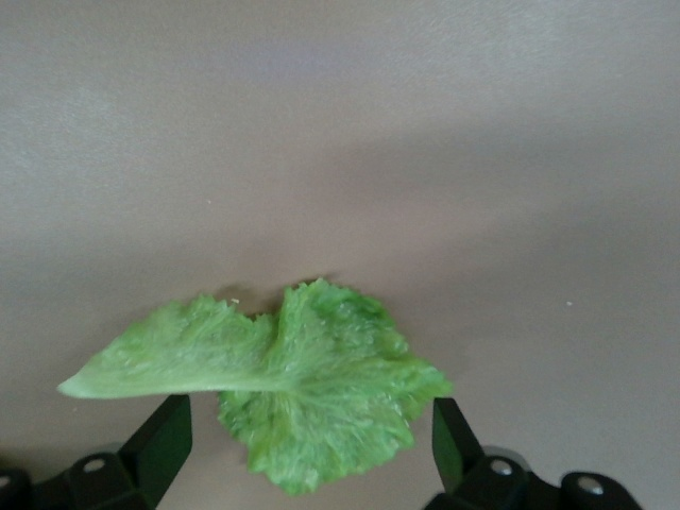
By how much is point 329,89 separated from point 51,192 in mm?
132

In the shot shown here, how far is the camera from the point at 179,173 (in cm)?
18.6

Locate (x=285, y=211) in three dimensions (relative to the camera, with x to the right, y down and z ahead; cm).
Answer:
(-2.7, -2.1, 19.6)

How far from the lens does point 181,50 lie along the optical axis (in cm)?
17.3

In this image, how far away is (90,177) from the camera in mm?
181

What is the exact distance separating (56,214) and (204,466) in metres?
0.15

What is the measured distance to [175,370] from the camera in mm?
177

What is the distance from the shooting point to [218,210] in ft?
0.63

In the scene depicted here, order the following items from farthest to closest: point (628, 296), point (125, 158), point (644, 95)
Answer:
point (628, 296) > point (644, 95) > point (125, 158)

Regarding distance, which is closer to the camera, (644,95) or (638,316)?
(644,95)

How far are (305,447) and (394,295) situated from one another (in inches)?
3.63

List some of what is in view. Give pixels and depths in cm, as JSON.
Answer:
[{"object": "leaf", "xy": [296, 383], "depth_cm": 19.7}]

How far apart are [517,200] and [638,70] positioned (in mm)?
83

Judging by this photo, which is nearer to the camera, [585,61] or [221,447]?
[585,61]

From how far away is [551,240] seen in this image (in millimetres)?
216

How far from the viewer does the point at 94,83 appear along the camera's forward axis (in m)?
0.17

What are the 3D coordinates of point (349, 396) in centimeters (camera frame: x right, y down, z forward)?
(0.3, 7.0, 20.5)

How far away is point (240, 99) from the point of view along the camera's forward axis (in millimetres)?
181
